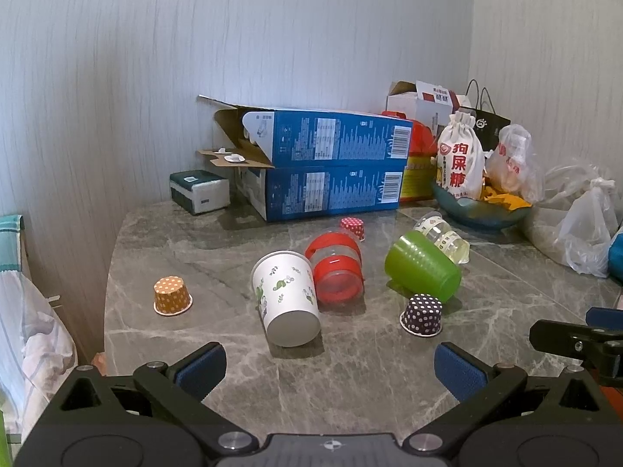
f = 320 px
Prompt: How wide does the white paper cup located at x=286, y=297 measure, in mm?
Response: 58

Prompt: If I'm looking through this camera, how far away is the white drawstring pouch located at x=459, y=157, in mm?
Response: 582

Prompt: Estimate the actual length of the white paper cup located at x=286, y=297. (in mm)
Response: 99

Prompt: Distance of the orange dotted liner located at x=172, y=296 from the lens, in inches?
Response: 12.8

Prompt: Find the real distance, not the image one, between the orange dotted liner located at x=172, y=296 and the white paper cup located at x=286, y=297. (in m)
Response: 0.139

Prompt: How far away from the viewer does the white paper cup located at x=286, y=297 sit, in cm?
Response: 29.1

